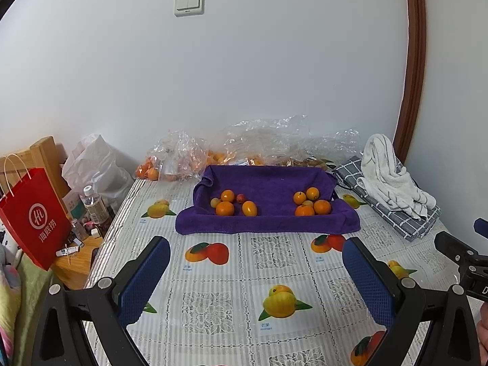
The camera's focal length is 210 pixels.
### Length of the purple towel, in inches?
Approximately 13.6 inches

